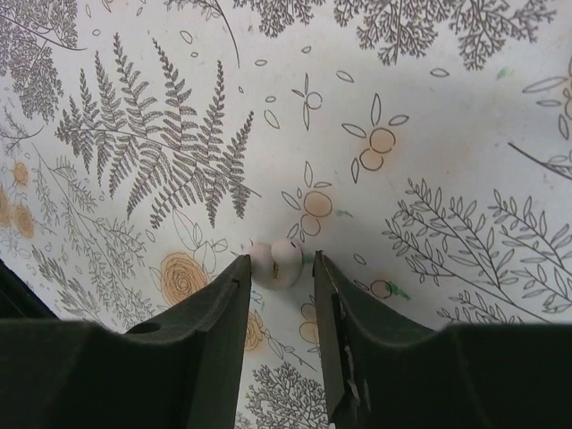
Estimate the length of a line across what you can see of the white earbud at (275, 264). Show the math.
Physical size ~ 2.1 cm
Endpoints: (272, 244), (279, 289)
Size in the image = sqrt((279 - 272)**2 + (289 - 244)**2) = 46 px
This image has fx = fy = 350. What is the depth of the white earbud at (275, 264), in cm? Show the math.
Distance from the camera = focal length * physical size / size in the image = 350 * 2.1 / 46 = 16.0 cm
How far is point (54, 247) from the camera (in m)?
0.264
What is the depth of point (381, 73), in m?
0.124
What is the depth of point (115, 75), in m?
0.191
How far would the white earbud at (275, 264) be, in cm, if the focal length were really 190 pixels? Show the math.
Distance from the camera = focal length * physical size / size in the image = 190 * 2.1 / 46 = 8.7 cm
